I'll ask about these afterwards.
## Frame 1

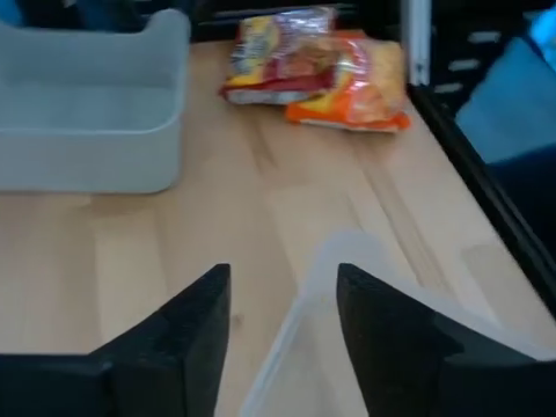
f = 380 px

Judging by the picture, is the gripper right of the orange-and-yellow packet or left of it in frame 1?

left

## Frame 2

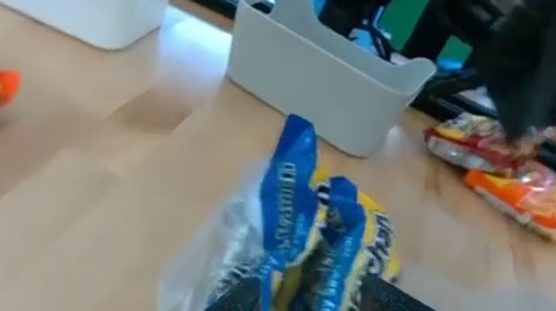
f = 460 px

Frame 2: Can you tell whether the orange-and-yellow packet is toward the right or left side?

right

